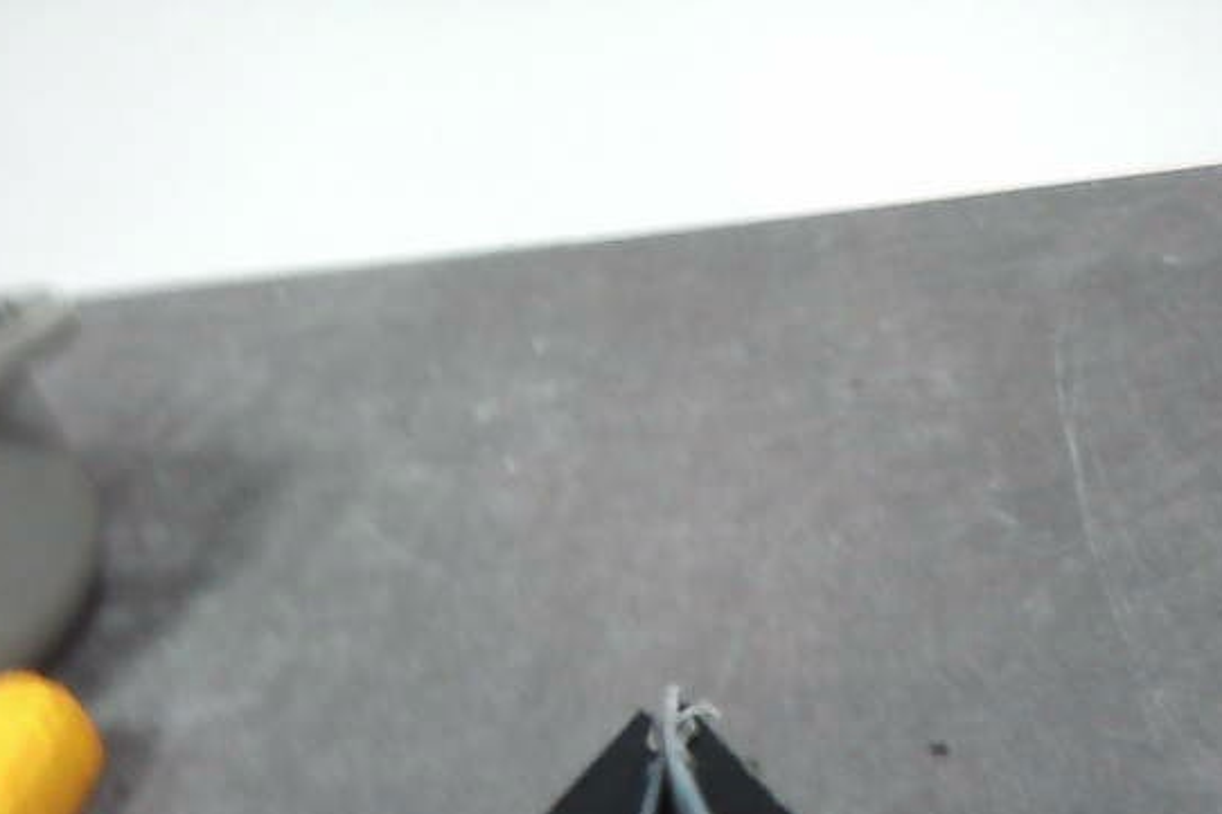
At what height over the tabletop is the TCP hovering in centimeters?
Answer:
12.0
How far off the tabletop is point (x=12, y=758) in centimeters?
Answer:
3.2
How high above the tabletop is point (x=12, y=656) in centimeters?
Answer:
2.8
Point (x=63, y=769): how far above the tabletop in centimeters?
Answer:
2.0
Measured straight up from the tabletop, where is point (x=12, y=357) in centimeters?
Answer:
11.7
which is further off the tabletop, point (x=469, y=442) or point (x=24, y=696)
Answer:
point (x=24, y=696)
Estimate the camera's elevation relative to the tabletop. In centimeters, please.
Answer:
21.5
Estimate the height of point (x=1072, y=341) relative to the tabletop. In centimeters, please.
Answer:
0.0
